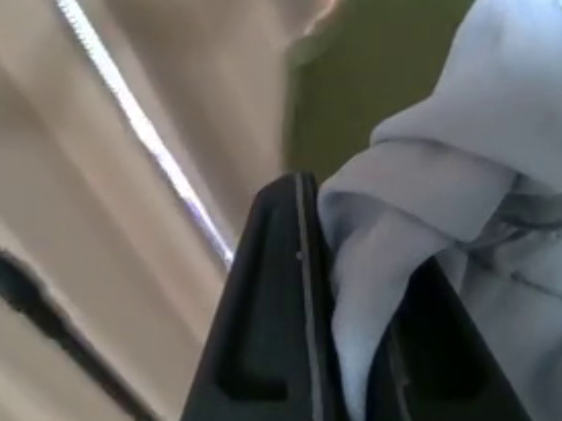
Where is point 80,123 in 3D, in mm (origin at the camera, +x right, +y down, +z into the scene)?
(-225, -97, 738)

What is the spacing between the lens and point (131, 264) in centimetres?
89.8

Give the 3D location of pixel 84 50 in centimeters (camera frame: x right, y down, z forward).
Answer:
(-21.1, -17.1, 70.7)

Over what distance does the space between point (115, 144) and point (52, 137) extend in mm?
70

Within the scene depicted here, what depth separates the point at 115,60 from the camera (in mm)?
711

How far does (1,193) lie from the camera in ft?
2.50

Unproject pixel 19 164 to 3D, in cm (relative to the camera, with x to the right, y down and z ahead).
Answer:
(-29.4, -5.1, 73.6)

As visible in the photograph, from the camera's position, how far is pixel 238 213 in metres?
0.89

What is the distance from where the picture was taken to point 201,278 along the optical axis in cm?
95.5

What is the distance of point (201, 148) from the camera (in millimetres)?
812

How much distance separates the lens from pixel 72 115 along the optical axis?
730mm

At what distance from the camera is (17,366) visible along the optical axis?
3.298 feet

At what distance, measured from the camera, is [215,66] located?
0.74 meters

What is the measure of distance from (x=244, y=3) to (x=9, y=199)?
0.35 metres

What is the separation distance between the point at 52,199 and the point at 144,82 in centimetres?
18.3
